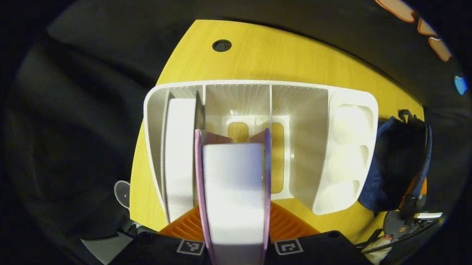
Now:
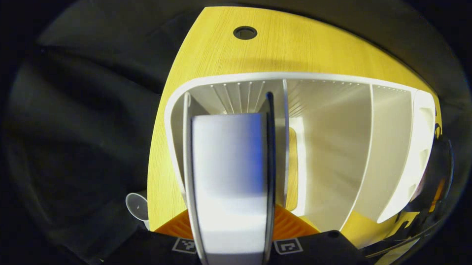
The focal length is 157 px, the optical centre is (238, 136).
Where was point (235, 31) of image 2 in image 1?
[214, 44]
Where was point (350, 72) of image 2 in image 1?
[311, 78]
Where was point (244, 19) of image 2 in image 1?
[224, 32]
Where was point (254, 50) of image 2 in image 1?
[226, 61]
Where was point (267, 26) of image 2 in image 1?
[242, 39]
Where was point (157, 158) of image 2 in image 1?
[142, 140]
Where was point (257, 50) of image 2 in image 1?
[229, 61]
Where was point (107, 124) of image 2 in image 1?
[106, 113]
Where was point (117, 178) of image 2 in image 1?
[108, 164]
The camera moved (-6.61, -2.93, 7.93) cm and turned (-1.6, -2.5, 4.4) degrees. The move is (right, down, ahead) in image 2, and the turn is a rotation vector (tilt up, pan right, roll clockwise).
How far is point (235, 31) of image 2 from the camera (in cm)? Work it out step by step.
In image 1: (214, 44)
Lens distortion: too large to triangulate
Depth ≈ 28.6 cm
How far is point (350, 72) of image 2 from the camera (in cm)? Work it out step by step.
In image 1: (311, 78)
Lens distortion: too large to triangulate
Depth ≈ 27.3 cm
